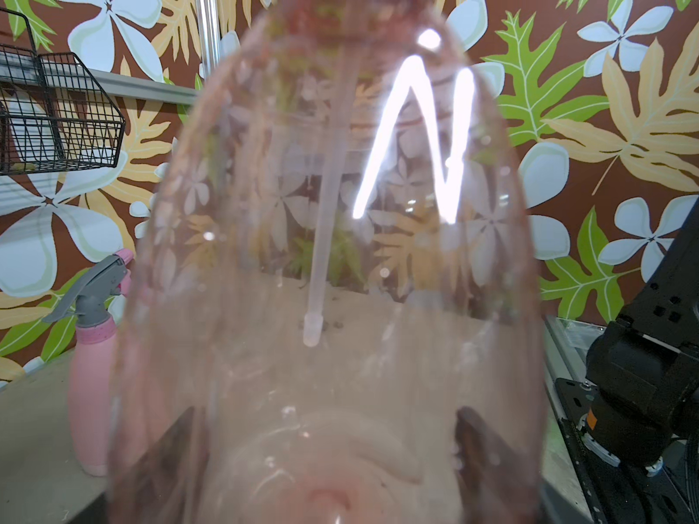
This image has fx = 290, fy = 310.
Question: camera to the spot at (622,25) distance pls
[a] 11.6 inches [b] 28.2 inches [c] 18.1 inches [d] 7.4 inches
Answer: c

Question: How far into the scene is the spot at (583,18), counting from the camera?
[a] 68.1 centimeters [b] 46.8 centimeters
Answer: b

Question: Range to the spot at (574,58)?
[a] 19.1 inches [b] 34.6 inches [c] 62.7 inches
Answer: a

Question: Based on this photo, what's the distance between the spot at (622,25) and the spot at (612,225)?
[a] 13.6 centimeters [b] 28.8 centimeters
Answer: b

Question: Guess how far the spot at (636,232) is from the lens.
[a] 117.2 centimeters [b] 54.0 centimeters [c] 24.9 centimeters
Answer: b

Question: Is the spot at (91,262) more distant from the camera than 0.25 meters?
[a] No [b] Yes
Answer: b

